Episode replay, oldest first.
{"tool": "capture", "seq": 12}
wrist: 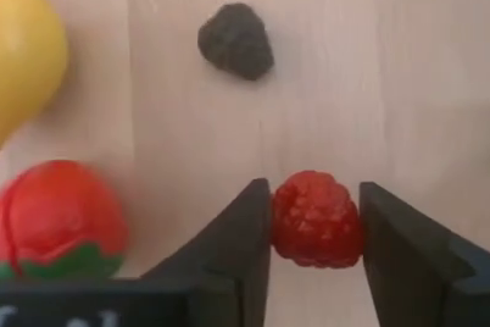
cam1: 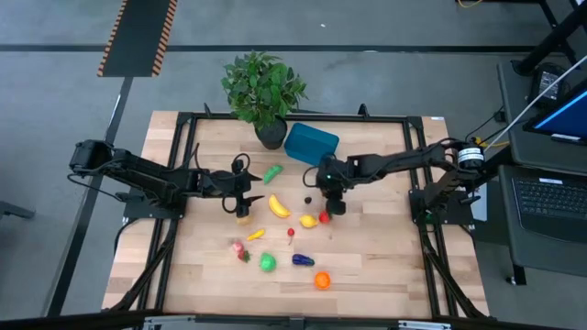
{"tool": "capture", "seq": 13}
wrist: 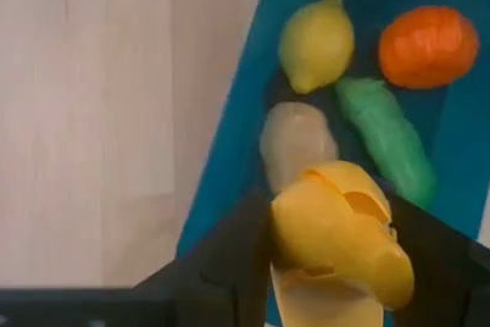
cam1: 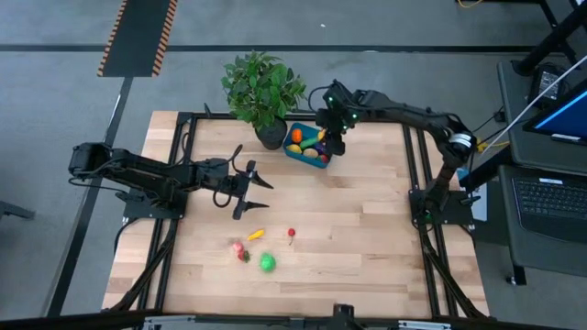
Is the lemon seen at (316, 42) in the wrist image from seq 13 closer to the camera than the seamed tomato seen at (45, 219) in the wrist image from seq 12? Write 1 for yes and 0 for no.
0
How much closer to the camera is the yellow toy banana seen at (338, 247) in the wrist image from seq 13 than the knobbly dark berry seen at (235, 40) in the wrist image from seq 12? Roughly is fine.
53 millimetres
